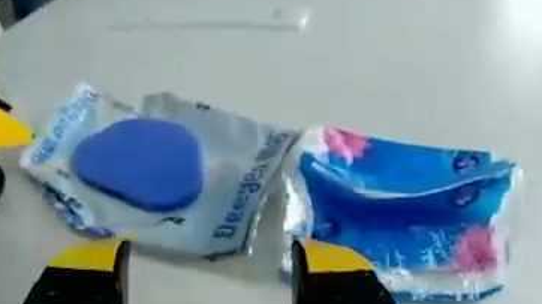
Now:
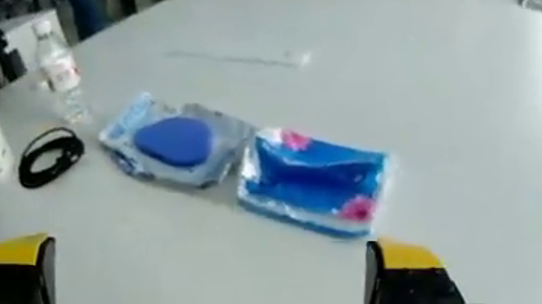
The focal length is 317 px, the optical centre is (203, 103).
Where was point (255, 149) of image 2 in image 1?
[300, 174]
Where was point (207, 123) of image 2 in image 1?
[187, 127]
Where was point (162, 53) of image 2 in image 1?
[106, 27]
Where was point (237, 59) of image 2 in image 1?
[209, 24]
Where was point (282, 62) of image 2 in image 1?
[273, 23]
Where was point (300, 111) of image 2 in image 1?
[328, 92]
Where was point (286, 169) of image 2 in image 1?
[361, 206]
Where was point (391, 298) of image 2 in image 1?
on the gripper
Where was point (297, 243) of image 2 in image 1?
out of view
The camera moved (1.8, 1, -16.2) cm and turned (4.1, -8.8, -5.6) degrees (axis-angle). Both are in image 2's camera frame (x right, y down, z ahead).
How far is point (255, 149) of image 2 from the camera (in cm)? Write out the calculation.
In image 1: (300, 174)
Lens distortion: small
Corrected for the turn = (300, 174) rotated by (-4.1, 8.8, 5.6) degrees = (350, 216)
Disparity in x = 350 - 255 = 95 px
Pixels from centre = 350 - 203 = 147 px
Depth = (focal length · move right - pixels from centre · move ahead) / disparity = (317 · 1.8 - 147 · (-16.2)) / 95 = (570.6 - (-2381.4)) / 95 = 2952 / 95 = 31.1 cm
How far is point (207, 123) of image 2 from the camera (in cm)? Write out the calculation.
In image 1: (187, 127)
Lens distortion: small
Corrected for the turn = (187, 127) rotated by (-4.1, 8.8, 5.6) degrees = (232, 151)
Disparity in y = 151 - 123 = 28 px
Pixels from centre = 151 - 103 = 48 px
Depth = (focal length · move down - pixels from centre · move ahead) / disparity = (317 · 1 - 48 · (-16.2)) / 28 = (317 - (-777.6)) / 28 = 1094.6 / 28 = 39.1 cm
